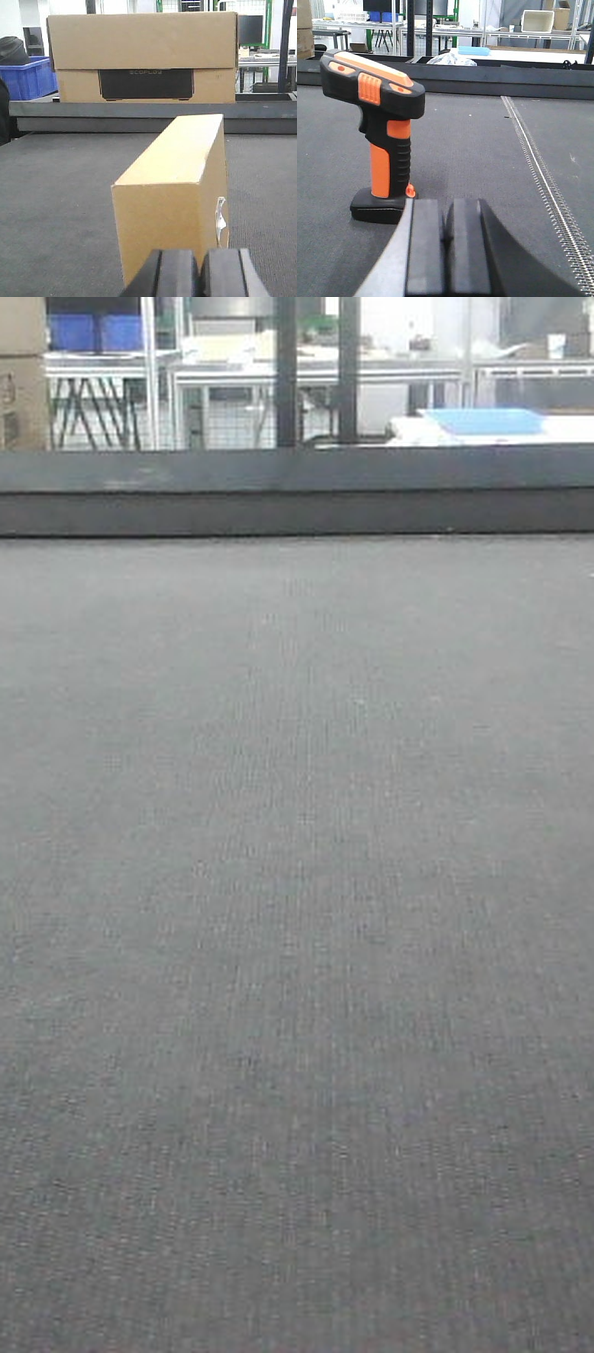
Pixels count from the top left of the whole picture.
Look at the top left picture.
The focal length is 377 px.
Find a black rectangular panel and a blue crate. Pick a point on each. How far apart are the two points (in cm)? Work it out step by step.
Black rectangular panel: at (146, 85), depth ≈ 97.0 cm
Blue crate: at (22, 76), depth ≈ 159.0 cm
Offset in the image plane ≈ 61.4 cm
Depth offset = 159.0 - 97.0 = 62.0 cm
Total distance = sqrt(offset in the image plane^2 + depth offset^2) = sqrt(61.4^2 + 62.0^2) = 87.3 cm
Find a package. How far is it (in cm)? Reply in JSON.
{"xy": [175, 192], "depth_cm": 20.3}
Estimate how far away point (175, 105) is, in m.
0.944
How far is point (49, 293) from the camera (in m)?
0.373
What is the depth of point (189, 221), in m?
0.207
